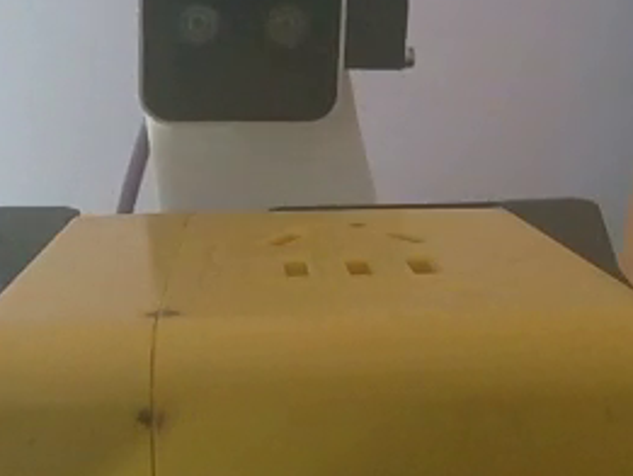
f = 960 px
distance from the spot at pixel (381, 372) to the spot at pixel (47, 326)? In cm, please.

About 2.6 centimeters apart.

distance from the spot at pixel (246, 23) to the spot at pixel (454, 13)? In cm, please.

About 51.2 centimeters apart.

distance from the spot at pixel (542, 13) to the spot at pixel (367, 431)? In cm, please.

About 66.0 centimeters apart.

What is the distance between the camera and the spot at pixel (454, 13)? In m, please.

Estimated at 0.677 meters.

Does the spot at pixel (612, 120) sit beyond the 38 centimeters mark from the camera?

Yes.

